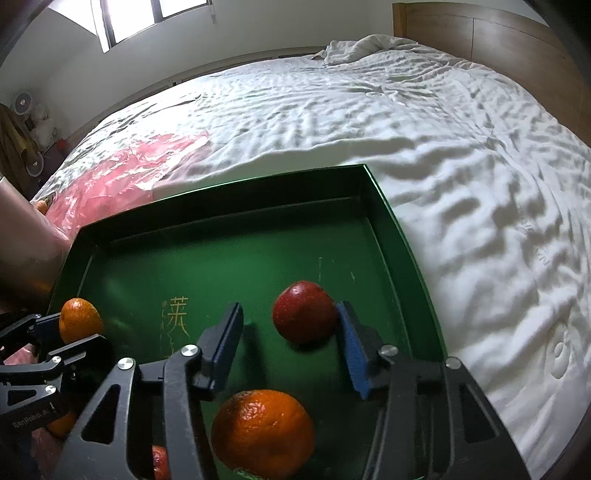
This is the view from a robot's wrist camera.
I'm trying to figure out the layout here. Is the green tray at (161, 268) on the left or the right of the orange at (261, 430) in the photo?
Options: right | left
Answer:
left
To get the green tray at (161, 268) over to the orange at (261, 430), would it have to move closer to the camera or farther from the camera?
Options: farther | closer
Answer:
closer
Is the red fruit at (304, 312) narrow enough for the jaws at an opening of 7 cm?
Options: Yes | No
Answer:
Yes
I need the red fruit at (304, 312) at the green tray at (161, 268). Do I move it left or right in the picture?
Options: left | right
Answer:
left
Say whether the orange at (261, 430) appears up or down from the green tray at (161, 268) in the image.
Options: up | down
Answer:
down
Going by the picture alone, is the orange at (261, 430) up or down from the red fruit at (304, 312)? One word.
Options: up | down
Answer:
down
Does moving the green tray at (161, 268) to where the red fruit at (304, 312) is mean moving it farther from the camera or closer to the camera?
Options: closer | farther
Answer:
closer
